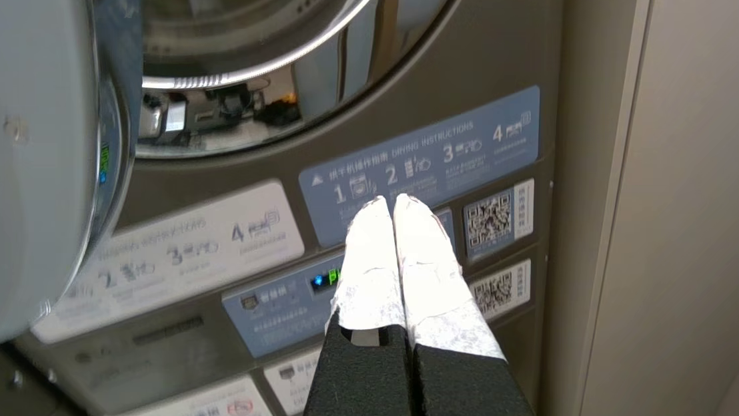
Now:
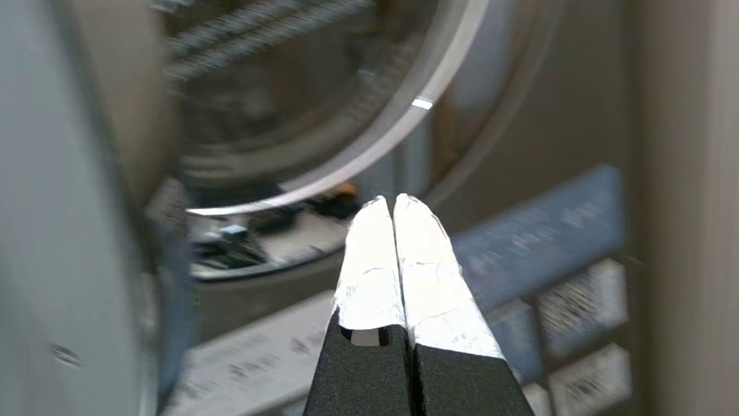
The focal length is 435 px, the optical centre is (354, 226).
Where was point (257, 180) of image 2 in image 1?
[198, 58]
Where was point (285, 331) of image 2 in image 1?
[224, 216]
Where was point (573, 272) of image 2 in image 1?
[495, 186]
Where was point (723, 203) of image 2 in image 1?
[629, 133]
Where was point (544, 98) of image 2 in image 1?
[483, 10]
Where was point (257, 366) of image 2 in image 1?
[194, 249]
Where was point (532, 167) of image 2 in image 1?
[466, 78]
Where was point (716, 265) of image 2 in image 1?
[616, 191]
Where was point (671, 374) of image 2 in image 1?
[568, 288]
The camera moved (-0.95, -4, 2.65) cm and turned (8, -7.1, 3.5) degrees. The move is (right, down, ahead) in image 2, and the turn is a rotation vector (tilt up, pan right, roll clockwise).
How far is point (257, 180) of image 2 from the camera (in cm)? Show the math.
Match in image 1: (198, 58)
Lens distortion: small
Corrected for the turn = (198, 58) rotated by (-8, 7.1, -3.5) degrees = (254, 137)
Disparity in y = 137 − 180 = -43 px
Pixels from centre = 137 − 226 = -89 px
Depth = (focal length × move down − pixels from centre × move ahead) / disparity = (435 × (-4) − (-89) × 2.65) / (-43) = (-1740 − (-235.85)) / (-43) = -1504.15 / (-43) = 35.0 cm
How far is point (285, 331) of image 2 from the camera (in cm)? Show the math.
Match in image 1: (224, 216)
Lens distortion: small
Corrected for the turn = (224, 216) rotated by (-8, 7.1, -3.5) degrees = (282, 283)
Disparity in y = 283 − 331 = -48 px
Pixels from centre = 283 − 226 = 57 px
Depth = (focal length × move down − pixels from centre × move ahead) / disparity = (435 × (-4) − 57 × 2.65) / (-48) = (-1740 − 151.05) / (-48) = -1891.05 / (-48) = 39.4 cm
